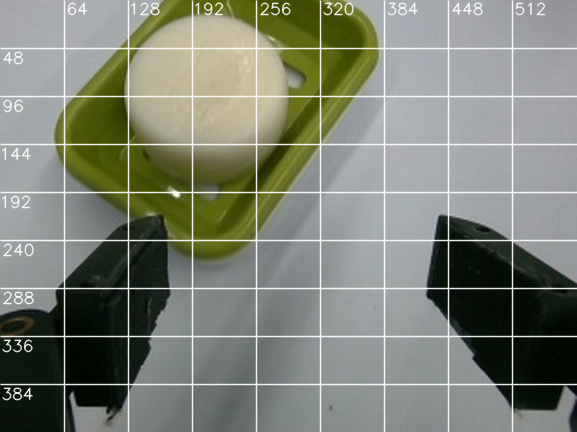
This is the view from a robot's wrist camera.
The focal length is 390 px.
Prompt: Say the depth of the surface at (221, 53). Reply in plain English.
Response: 14.9 cm, roughly.

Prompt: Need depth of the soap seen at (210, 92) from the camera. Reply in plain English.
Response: The depth is 14.5 cm.

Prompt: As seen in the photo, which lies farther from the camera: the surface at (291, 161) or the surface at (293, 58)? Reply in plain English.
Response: It's the surface at (293, 58).

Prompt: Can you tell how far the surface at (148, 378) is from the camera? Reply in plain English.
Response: Depth: 16.2 cm.

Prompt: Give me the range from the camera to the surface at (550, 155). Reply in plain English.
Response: Depth: 20.4 cm.

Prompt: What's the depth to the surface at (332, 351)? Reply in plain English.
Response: Approximately 17.1 cm.

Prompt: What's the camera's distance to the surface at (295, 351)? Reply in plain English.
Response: It's 17.0 cm away.

